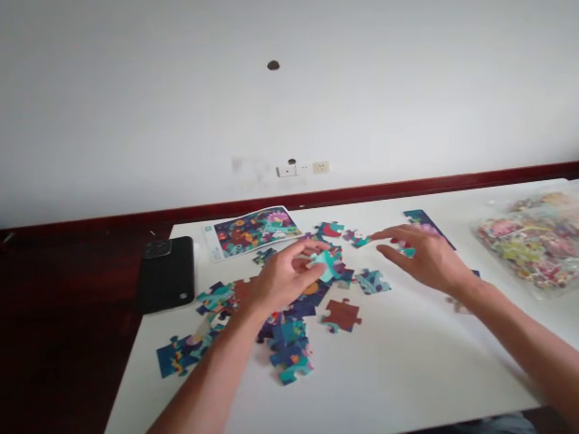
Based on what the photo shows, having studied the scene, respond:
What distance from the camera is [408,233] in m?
0.401

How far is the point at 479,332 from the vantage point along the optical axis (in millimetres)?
388

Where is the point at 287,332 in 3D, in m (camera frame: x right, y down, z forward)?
(-0.001, 0.209, 0.421)

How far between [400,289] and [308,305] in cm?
14.6

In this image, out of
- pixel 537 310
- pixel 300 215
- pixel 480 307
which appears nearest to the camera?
pixel 480 307

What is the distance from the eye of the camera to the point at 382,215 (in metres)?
0.587

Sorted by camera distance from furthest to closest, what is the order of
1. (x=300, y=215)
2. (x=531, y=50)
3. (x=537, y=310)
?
(x=531, y=50), (x=300, y=215), (x=537, y=310)

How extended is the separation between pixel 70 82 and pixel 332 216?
1333 mm

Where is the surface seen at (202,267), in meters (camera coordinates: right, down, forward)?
(-0.153, 0.117, 0.544)

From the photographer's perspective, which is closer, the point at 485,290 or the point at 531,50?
the point at 485,290

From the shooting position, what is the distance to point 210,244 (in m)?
0.590

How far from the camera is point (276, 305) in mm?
384

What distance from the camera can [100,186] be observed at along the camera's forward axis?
158.9cm

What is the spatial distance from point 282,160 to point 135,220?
1244 mm

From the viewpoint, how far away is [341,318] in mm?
429

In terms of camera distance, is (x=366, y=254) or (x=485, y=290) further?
(x=366, y=254)

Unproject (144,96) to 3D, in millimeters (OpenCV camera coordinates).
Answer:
(-598, -662, 1210)

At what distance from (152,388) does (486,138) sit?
65.43 inches

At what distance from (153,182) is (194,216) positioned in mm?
410

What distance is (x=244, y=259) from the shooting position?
54.4 cm

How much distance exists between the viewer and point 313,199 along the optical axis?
1665 mm

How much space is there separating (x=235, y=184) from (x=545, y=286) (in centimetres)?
137.0

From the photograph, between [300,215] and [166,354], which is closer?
[166,354]
